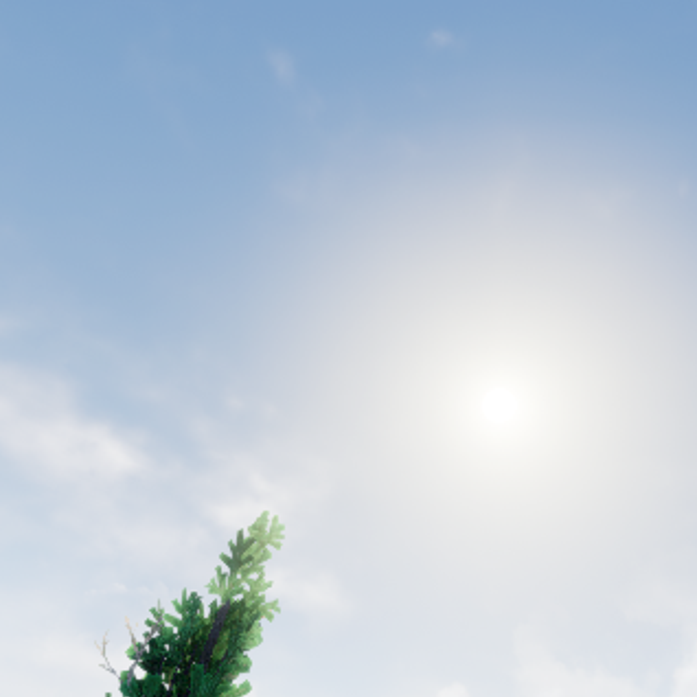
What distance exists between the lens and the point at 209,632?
4.12 meters

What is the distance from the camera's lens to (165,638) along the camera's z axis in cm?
380

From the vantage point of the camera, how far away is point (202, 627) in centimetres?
413

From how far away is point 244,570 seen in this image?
4.24 m
